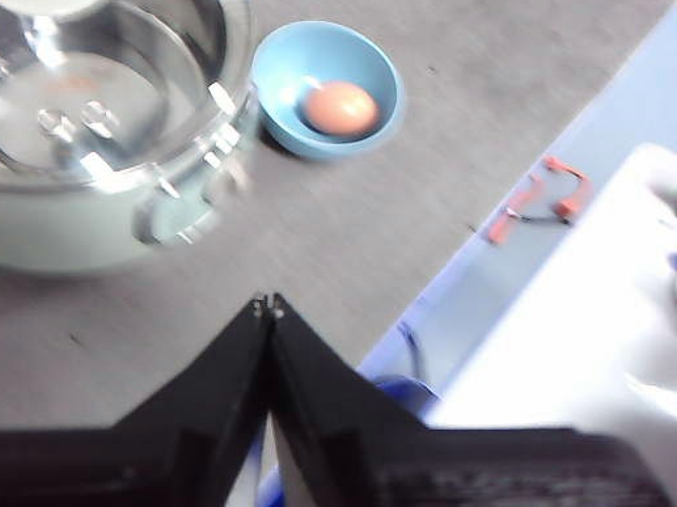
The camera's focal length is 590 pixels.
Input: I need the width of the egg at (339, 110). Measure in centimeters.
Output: I'd put it at 6.2 cm.
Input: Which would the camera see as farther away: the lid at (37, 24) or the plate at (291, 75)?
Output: The plate is farther.
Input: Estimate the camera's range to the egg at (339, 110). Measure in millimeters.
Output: Maybe 474 mm.
